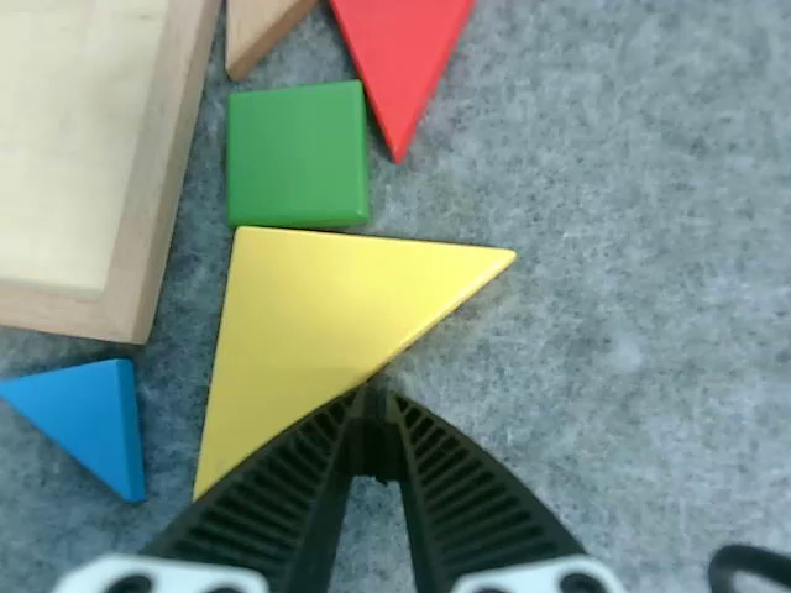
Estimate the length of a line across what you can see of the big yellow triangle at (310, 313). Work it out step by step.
True span: about 4.7 cm
Opposite edges: (250, 227), (359, 383)
Span in pixels = sqrt((359 - 250)^2 + (383 - 227)^2) = 190 px
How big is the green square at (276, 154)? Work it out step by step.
True span: about 3.6 cm
Opposite edges: (225, 155), (366, 153)
Span in pixels = sqrt((366 - 225)^2 + (155 - 153)^2) = 141 px
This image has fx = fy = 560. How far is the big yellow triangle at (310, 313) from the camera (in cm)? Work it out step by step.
Distance = focal length * true span / span in pixels = 560 * 4.7 / 190 = 13.9 cm
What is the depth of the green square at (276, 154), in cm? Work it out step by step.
Distance = focal length * true span / span in pixels = 560 * 3.6 / 141 = 14.3 cm
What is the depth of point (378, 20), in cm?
14.3
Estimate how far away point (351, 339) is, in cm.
12.8
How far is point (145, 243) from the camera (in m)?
0.140
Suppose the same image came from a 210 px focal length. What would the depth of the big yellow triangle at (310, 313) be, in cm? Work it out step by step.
Distance = focal length * true span / span in pixels = 210 * 4.7 / 190 = 5.2 cm
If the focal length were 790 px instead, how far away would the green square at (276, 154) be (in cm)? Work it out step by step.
Distance = focal length * true span / span in pixels = 790 * 3.6 / 141 = 20.2 cm
